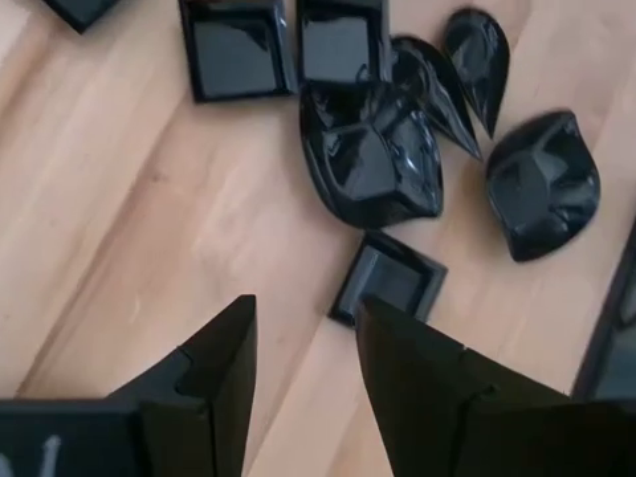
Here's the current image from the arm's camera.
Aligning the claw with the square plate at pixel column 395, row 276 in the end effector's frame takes 2.7 inches right and 2.2 inches down.
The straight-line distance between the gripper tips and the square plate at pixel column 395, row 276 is 6.9 inches.
